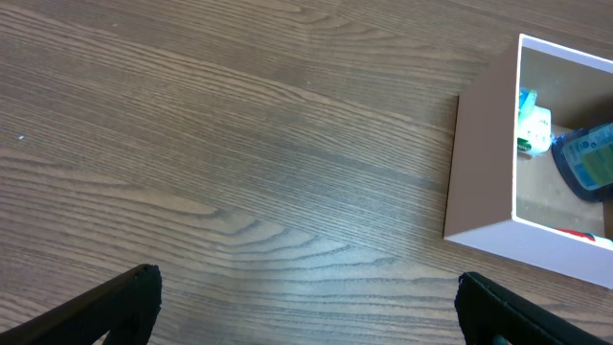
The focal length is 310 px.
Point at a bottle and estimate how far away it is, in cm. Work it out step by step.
Location: (581, 149)
Opposite edges: (581, 128), (581, 198)
Size in pixels = 198 - 128 = 70 px
Physical size ≈ 7.9 cm
Distance = focal length * physical size / size in pixels = 310 * 7.9 / 70 = 35.0 cm
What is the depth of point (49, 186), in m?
0.298
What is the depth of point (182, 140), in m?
0.328
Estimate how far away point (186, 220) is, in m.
0.301
